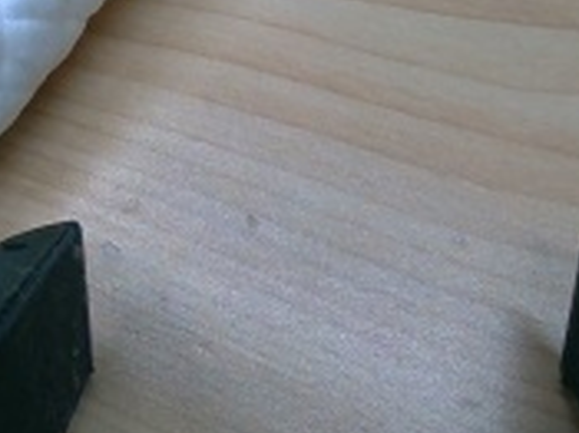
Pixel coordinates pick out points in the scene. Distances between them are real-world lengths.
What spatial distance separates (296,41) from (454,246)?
0.161 feet

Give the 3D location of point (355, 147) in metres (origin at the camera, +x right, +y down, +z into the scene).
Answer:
(0.011, -0.012, 0.123)

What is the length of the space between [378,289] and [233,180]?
30 millimetres

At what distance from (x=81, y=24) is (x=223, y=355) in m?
0.06

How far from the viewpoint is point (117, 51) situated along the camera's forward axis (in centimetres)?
13.2

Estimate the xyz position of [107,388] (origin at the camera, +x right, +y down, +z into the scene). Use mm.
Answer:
(-26, 25, 101)

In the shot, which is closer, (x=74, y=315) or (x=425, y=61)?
(x=74, y=315)

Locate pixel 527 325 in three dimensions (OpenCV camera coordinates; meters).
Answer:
(0.035, 0.016, 0.107)

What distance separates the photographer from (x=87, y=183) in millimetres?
118

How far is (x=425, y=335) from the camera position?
0.349 ft

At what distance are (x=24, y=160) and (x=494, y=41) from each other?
0.09 metres

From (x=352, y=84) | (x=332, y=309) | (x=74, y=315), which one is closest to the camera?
(x=74, y=315)

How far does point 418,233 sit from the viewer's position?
0.377 ft

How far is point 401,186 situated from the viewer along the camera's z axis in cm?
11.9

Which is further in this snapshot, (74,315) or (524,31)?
(524,31)

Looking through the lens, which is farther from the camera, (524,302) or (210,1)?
(210,1)

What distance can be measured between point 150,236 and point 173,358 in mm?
21

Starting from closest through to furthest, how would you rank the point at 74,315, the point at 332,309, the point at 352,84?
the point at 74,315 < the point at 332,309 < the point at 352,84

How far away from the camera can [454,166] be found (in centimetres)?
12.1

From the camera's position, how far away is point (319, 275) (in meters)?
0.11

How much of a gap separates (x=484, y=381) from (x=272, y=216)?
41 mm

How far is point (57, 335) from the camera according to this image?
0.08 meters

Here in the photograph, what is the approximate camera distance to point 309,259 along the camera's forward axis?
11.2 cm
